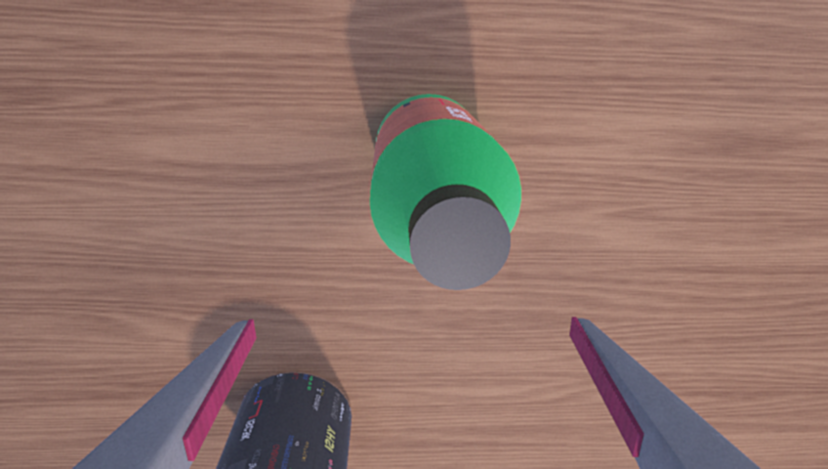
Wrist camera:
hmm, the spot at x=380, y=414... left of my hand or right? The spot at x=380, y=414? left.
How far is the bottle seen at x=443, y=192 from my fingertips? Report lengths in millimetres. Around 42 millimetres, I'd say.
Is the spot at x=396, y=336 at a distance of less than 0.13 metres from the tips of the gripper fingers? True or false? False.
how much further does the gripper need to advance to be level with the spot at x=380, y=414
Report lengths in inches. About 6.0 inches.
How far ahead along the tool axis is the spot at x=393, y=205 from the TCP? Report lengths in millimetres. About 50 millimetres, forward only.
